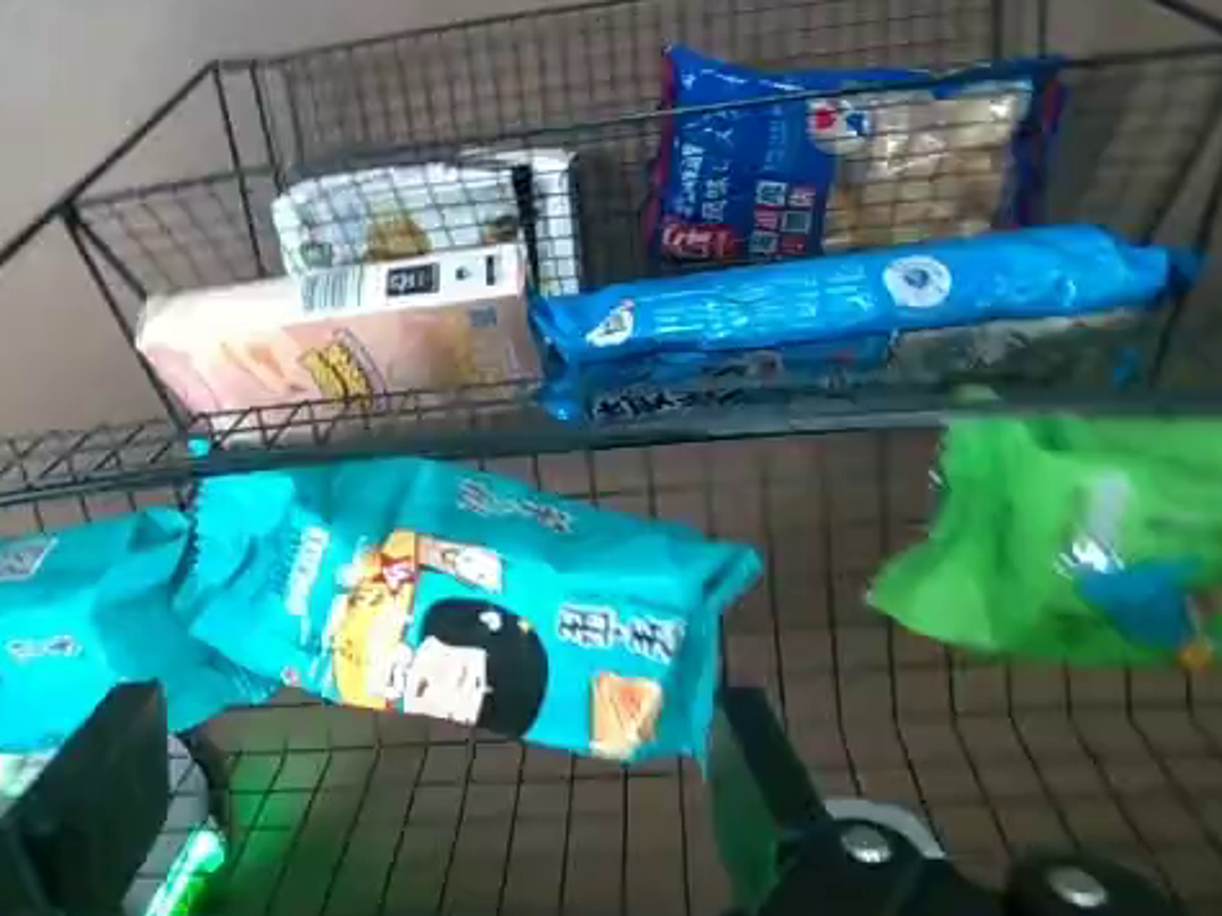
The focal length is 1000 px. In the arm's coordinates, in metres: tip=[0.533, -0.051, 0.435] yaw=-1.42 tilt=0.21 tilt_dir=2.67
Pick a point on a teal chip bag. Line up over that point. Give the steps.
Teal chip bag: at (389, 585)
Going straight down, the gripper lands at: (488, 554)
Error right in the image ≈ -0.020 m
Error up in the image ≈ -0.007 m
Image right, in the arm's axes = (cos(yaw), sin(yaw)) = (cos(-1.42), sin(-1.42)) = (0.150, -0.989)
Image up, in the arm's axes = (-sin(yaw), cos(yaw)) = (0.989, 0.150)
Move = error right × image right + error up × image up = -0.020 × (0.150, -0.989) + (-0.007) × (0.989, 0.150) = (-0.010, 0.019) m
New position = tip + move = (0.533, -0.051) + (-0.010, 0.019) = (0.523, -0.032) m
Length of the move = √((-0.010)² + 0.019²) = 0.021 m
Lined up already (within 0.02 m)? 0.021 ≥ 0.02, so no
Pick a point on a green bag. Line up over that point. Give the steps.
Green bag: at (1094, 541)
Going straight down, the gripper lands at: (488, 554)
Error right in the image ≈ 0.109 m
Error up in the image ≈ 0.014 m
Image right, in the arm's axes = (cos(yaw), sin(yaw)) = (cos(-1.42), sin(-1.42)) = (0.150, -0.989)
Image up, in the arm's axes = (-sin(yaw), cos(yaw)) = (0.989, 0.150)
Move = error right × image right + error up × image up = 0.109 × (0.150, -0.989) + 0.014 × (0.989, 0.150) = (0.030, -0.106) m
New position = tip + move = (0.533, -0.051) + (0.030, -0.106) = (0.563, -0.157) m
Length of the move = √(0.030² + (-0.106)²) = 0.110 m
Lined up already (within 0.02 m)? 0.110 ≥ 0.02, so no
